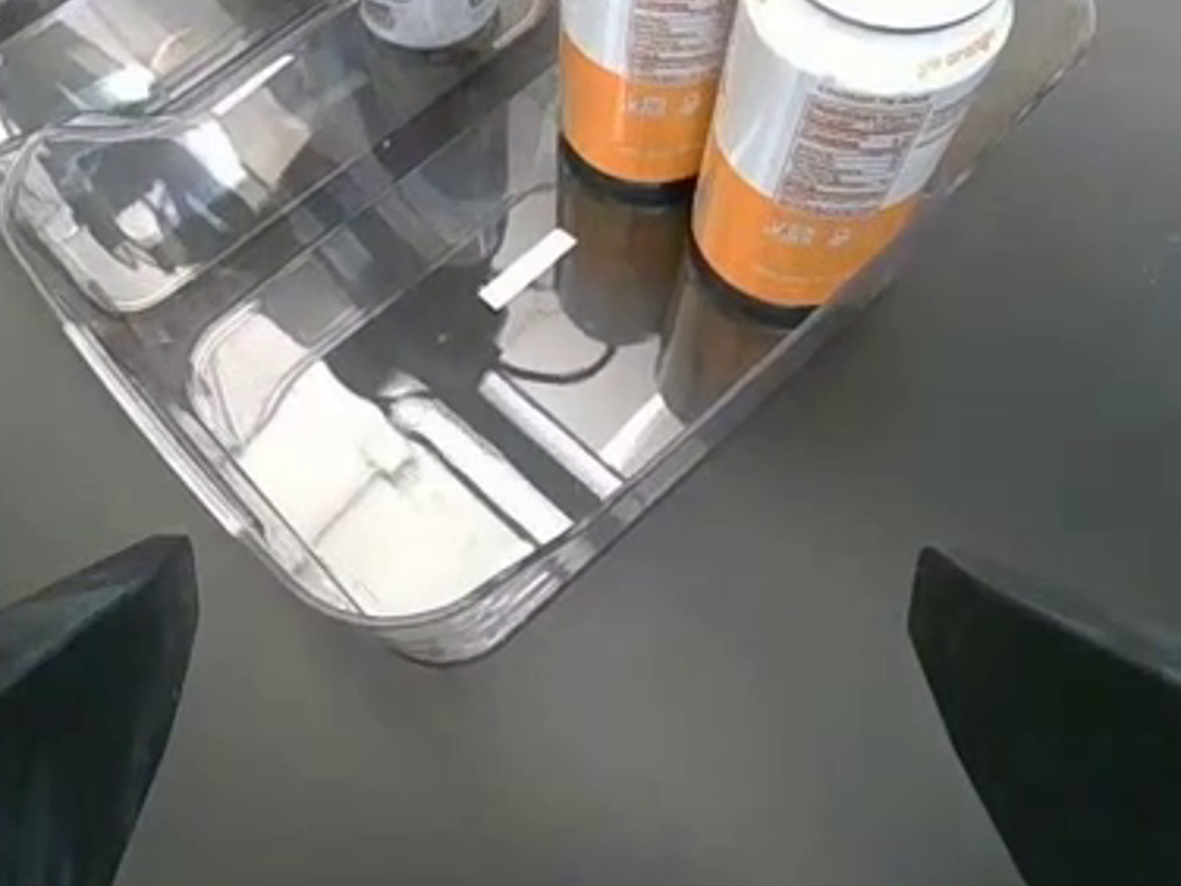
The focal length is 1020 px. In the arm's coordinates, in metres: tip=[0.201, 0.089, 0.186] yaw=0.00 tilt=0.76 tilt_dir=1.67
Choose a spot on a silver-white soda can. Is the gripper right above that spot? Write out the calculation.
Silver-white soda can: pixel (874, 14)
Spot straight below the gripper: (570, 735)
Gap right in the image ≈ 0.077 m
Gap up in the image ≈ 0.149 m
Image right, in the arm's axes = (cos(yaw), sin(yaw)) = (cos(0.00), sin(0.00)) = (1.000, 0.000)
Image up, in the arm's axes = (-sin(yaw), cos(yaw)) = (0.000, 1.000)
Move = gap right · image right + gap up · image up = 0.077 · (1.000, 0.000) + 0.149 · (0.000, 1.000) = (0.077, 0.149) m
New position = tip + move = (0.201, 0.089) + (0.077, 0.149) = (0.278, 0.238) m
Distance to move = √(0.077² + 0.149²) = 0.168 m
Lined up (within 0.02 m)? 0.168 ≥ 0.02, so no
